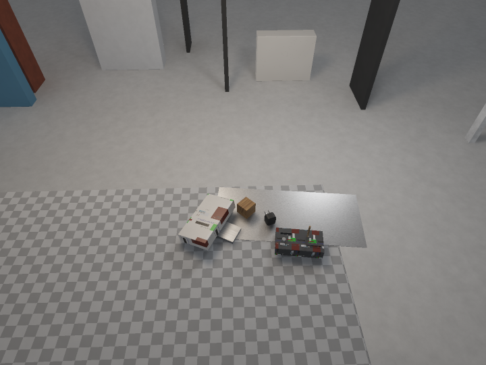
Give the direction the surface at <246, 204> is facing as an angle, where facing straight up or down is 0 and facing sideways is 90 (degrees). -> 1
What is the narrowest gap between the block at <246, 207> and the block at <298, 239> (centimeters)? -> 10.0
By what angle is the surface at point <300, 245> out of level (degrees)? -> 0
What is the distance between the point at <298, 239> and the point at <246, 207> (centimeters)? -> 18.2
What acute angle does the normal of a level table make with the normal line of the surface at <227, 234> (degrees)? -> 0
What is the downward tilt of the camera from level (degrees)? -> 47
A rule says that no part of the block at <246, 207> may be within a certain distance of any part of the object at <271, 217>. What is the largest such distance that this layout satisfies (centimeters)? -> 3.2
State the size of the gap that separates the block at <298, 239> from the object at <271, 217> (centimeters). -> 3.2
